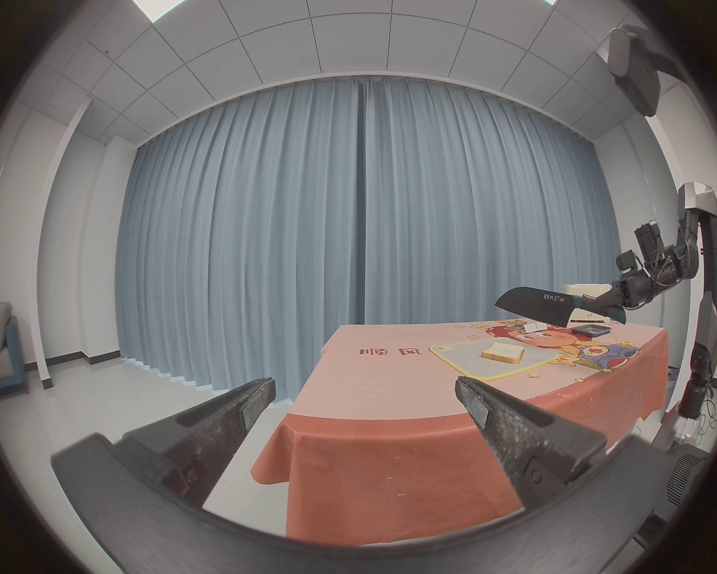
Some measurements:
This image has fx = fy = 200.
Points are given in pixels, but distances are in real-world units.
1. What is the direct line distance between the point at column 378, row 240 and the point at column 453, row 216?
1.8 feet or so.
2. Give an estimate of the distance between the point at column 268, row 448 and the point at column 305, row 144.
5.6 feet
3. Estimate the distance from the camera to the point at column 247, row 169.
The point at column 247, row 169 sits about 4.3 feet away.
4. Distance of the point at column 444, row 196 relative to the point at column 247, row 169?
Estimated: 5.1 feet.
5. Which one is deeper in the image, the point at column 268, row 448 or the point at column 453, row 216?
The point at column 453, row 216.
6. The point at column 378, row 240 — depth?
Its depth is about 4.1 feet.
